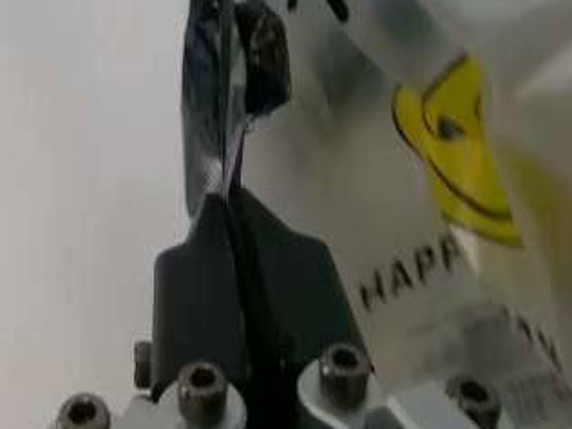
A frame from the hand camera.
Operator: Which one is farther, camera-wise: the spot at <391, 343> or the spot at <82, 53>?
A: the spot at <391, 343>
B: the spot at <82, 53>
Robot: B
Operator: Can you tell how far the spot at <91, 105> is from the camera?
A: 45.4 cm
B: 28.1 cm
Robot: A
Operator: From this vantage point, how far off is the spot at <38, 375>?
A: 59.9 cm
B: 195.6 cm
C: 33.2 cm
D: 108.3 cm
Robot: A
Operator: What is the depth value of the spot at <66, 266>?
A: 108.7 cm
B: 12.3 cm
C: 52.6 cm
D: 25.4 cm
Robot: C
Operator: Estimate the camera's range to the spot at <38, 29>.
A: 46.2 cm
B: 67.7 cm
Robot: A
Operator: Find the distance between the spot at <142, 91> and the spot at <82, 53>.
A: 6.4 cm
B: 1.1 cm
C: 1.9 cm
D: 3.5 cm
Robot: A
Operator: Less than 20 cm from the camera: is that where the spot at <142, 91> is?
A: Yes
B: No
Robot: B
